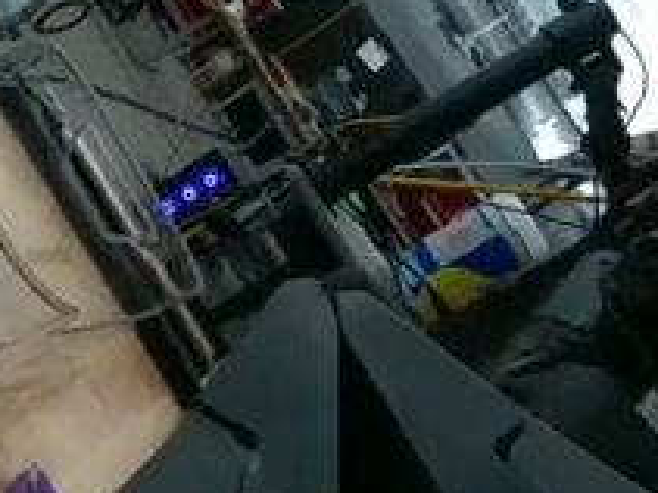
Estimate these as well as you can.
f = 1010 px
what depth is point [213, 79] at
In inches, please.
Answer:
145.5
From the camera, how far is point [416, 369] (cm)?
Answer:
8.6
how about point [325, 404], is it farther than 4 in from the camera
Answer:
No.
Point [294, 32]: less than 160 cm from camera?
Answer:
No.
